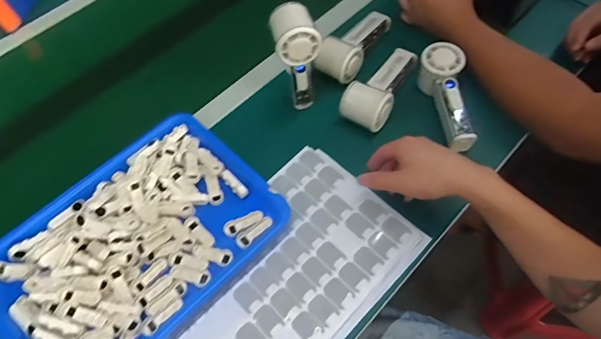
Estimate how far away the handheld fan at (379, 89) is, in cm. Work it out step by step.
Edge pixels: (400, 48), (359, 125)
Real size ≈ 13.1 cm
Size in pixels = √((400 − 359)² + (125 − 48)²) = 87 px
Focal length ≈ 380 px
Depth = focal length × real size / size in pixels = 380 × 13.1 / 87 = 57.2 cm
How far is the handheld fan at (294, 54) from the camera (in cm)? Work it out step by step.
Edge pixels: (279, 5), (312, 104)
Real size ≈ 14.7 cm
Size in pixels = √((312 − 279)² + (104 − 5)²) = 104 px
Depth = focal length × real size / size in pixels = 380 × 14.7 / 104 = 53.7 cm
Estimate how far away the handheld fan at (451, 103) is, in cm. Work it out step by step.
Edge pixels: (437, 41), (453, 150)
Real size ≈ 15.9 cm
Size in pixels = √((453 − 437)² + (150 − 41)²) = 110 px
Depth = focal length × real size / size in pixels = 380 × 15.9 / 110 = 54.9 cm
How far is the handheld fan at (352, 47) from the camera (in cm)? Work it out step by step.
Edge pixels: (374, 11), (329, 75)
Real size ≈ 12.8 cm
Size in pixels = √((374 − 329)² + (75 − 11)²) = 78 px
Depth = focal length × real size / size in pixels = 380 × 12.8 / 78 = 62.4 cm
